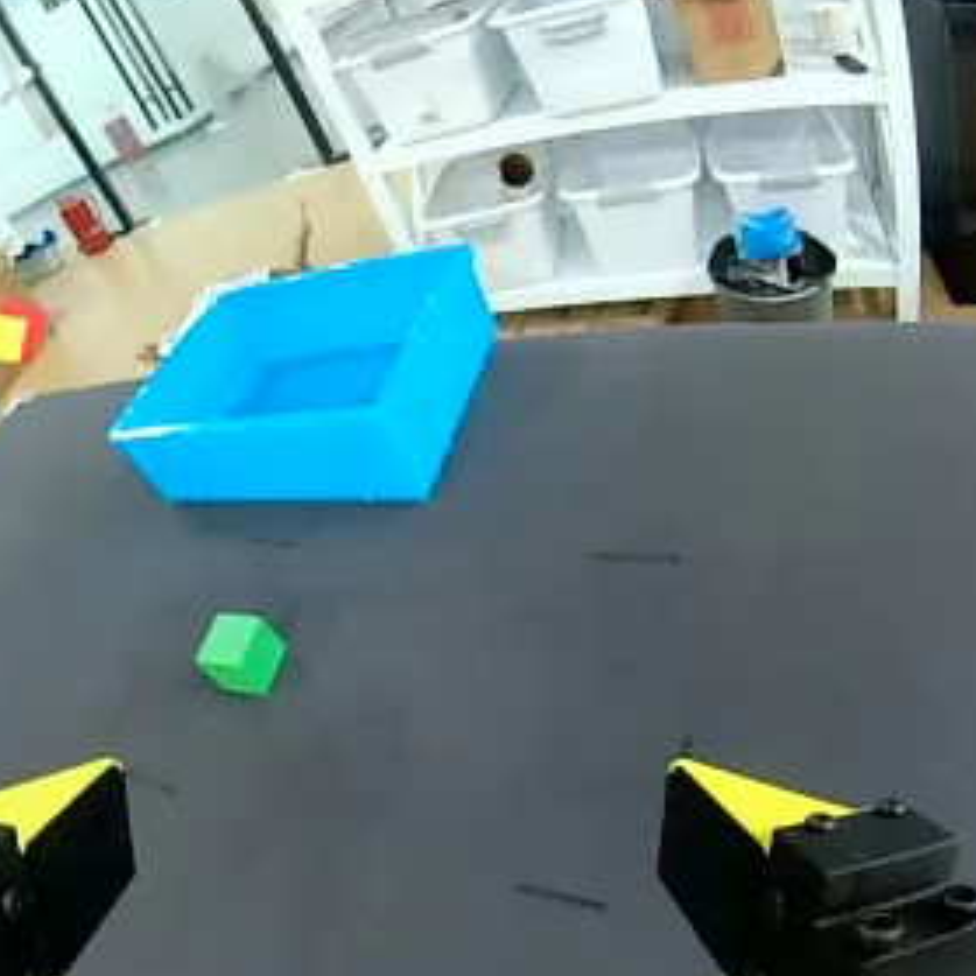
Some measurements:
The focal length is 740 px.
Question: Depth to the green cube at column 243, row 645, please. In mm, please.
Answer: About 356mm

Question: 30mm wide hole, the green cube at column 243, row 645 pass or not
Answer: No

